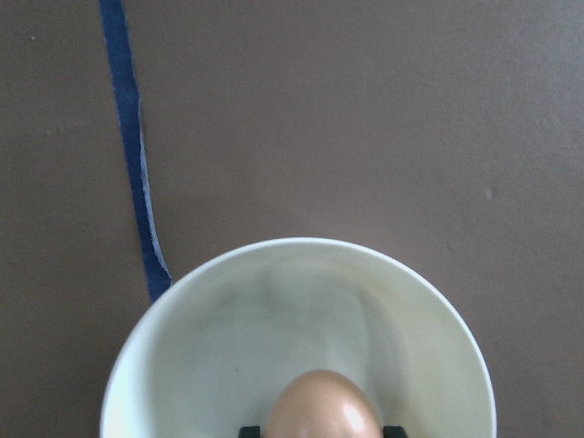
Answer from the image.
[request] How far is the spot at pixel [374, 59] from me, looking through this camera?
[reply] 17.6 cm
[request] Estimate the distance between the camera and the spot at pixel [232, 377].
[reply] 17.2 cm
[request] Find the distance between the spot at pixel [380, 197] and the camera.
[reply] 17.7 cm
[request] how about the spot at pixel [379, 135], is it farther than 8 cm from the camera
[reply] Yes
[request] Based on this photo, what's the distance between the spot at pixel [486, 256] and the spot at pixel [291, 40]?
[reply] 12.2 cm
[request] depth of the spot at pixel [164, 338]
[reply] 16.6 cm
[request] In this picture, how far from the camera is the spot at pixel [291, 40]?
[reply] 17.4 cm
